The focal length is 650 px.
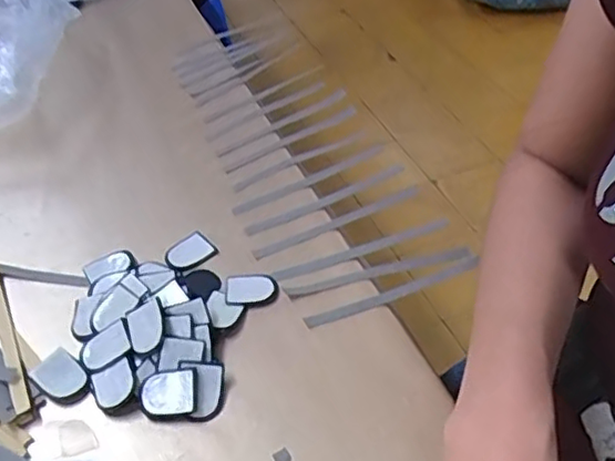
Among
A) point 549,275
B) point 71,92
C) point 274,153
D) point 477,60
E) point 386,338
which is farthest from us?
point 477,60

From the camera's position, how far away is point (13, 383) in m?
0.38

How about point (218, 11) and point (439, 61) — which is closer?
point (218, 11)

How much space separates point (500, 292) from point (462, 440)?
3.81 inches

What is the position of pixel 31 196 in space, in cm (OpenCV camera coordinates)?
(-22.0, -2.7, 52.1)

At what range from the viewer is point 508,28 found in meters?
2.03

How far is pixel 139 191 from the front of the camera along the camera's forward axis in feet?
1.70

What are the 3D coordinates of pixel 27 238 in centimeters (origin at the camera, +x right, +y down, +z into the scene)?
(-21.0, 0.6, 49.1)

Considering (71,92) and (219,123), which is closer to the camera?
(219,123)

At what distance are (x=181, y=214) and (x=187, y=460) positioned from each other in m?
0.20

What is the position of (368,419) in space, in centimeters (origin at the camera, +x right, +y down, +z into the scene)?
(3.4, 10.5, 36.5)

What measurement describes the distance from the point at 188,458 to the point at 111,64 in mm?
475

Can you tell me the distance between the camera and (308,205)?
0.49 metres

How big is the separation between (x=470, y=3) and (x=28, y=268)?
2.09 meters

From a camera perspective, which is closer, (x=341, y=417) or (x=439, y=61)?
(x=341, y=417)

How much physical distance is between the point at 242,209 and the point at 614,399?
0.28 metres

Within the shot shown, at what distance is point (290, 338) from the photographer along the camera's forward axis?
0.41 meters

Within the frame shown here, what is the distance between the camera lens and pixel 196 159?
54.8cm

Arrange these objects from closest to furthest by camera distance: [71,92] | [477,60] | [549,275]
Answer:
[549,275] < [71,92] < [477,60]

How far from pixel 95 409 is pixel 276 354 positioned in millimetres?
109

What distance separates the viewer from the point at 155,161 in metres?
0.55

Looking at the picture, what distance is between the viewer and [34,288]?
0.45 m

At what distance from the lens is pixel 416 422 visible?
36.0 cm
